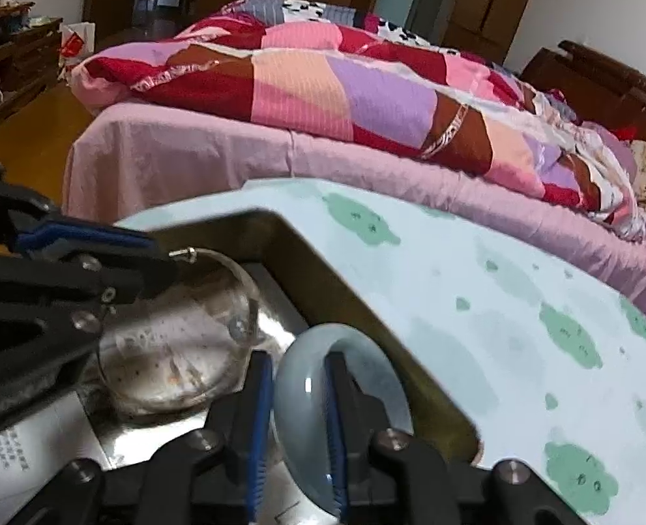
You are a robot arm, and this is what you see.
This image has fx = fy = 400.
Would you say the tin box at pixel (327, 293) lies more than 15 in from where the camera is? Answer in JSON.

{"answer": false}

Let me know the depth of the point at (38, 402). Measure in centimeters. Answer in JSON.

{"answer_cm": 6}

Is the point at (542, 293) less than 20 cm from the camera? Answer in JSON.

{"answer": false}

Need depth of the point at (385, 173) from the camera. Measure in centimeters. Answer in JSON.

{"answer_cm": 78}

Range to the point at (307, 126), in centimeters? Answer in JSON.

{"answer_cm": 75}

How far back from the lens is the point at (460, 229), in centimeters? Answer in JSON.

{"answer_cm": 33}

